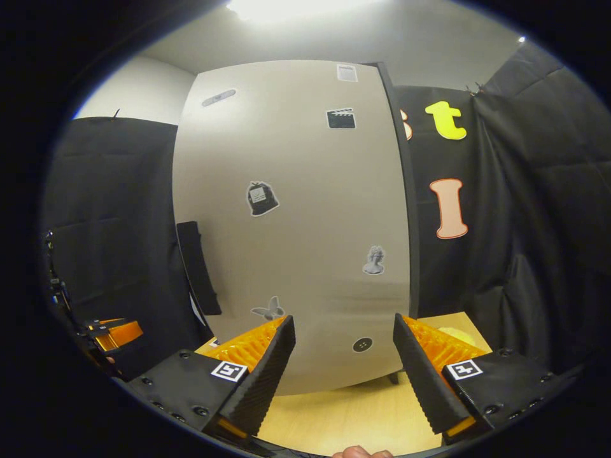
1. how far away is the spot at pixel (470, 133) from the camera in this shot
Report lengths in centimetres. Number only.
69.2
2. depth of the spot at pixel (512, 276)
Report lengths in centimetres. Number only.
54.7
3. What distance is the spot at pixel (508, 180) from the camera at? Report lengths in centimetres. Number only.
55.8
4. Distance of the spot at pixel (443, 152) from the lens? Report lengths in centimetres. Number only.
73.9
